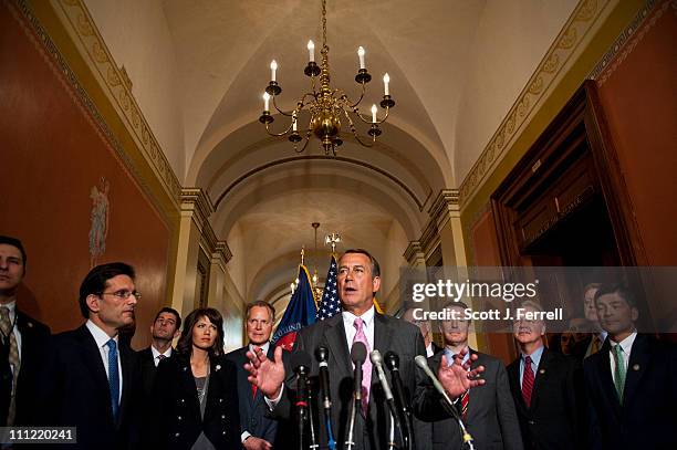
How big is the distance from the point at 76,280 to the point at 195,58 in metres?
3.71

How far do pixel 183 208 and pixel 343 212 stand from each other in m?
5.86

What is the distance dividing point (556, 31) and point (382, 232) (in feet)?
30.3

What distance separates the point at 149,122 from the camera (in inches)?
214

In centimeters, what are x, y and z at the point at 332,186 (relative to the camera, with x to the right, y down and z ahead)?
(-13, -84, 1038)

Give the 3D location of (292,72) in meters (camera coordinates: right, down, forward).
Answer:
(-0.65, -2.17, 6.77)

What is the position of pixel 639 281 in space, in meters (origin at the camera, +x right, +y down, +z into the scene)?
(1.91, 0.36, 3.01)

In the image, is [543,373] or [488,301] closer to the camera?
[543,373]

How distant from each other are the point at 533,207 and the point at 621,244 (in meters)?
1.75

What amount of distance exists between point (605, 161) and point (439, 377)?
8.02ft

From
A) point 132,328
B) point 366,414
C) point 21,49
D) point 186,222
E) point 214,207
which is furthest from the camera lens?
point 214,207

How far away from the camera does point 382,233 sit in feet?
43.4

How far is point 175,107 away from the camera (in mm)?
6367

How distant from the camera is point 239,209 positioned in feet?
33.0

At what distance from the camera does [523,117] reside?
4.86 meters

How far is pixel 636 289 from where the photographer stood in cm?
305

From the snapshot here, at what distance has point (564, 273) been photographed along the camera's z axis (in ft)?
16.1

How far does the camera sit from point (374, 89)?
7059 millimetres

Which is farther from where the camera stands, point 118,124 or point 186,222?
point 186,222

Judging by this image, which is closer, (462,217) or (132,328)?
(132,328)

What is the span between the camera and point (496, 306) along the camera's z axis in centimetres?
559

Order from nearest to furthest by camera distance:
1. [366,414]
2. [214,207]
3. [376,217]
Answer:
[366,414], [214,207], [376,217]

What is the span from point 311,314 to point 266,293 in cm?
1098
